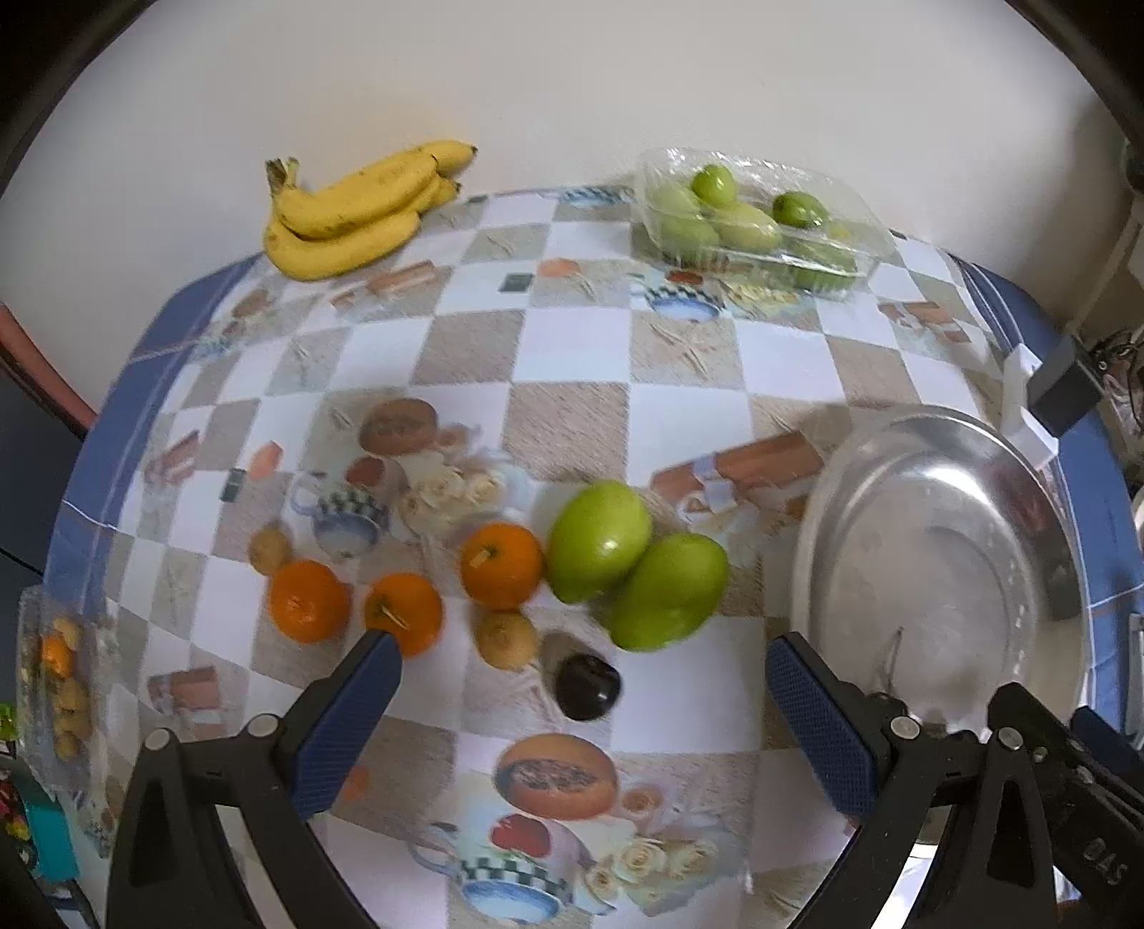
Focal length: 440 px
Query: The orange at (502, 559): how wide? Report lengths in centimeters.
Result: 3.4cm
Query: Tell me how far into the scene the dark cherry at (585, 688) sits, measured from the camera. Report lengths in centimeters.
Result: 15.9cm
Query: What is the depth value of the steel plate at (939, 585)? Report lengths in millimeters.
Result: 177mm
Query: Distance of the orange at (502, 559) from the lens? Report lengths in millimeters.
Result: 174mm
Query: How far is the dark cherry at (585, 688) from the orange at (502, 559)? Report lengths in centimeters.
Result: 6.1cm
